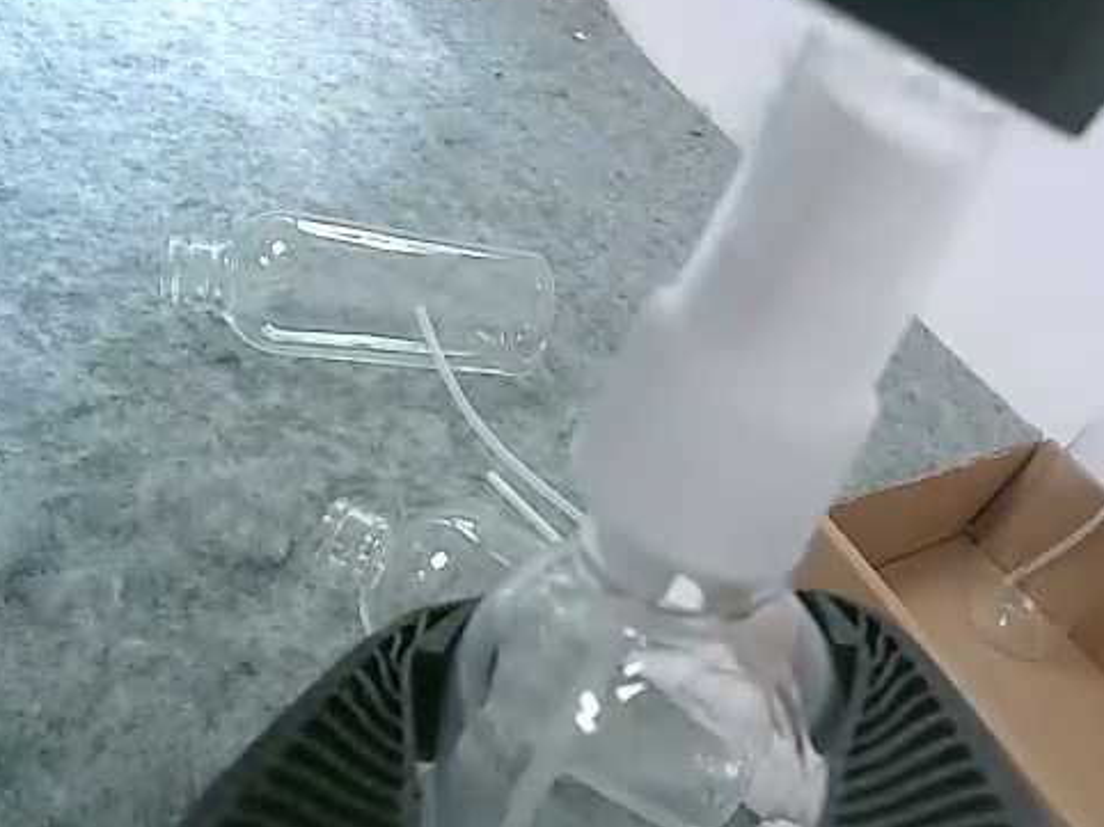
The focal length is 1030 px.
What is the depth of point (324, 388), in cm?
30.5
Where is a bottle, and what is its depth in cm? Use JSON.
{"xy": [308, 285], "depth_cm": 33.8}
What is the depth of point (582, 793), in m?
0.104
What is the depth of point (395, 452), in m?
0.298
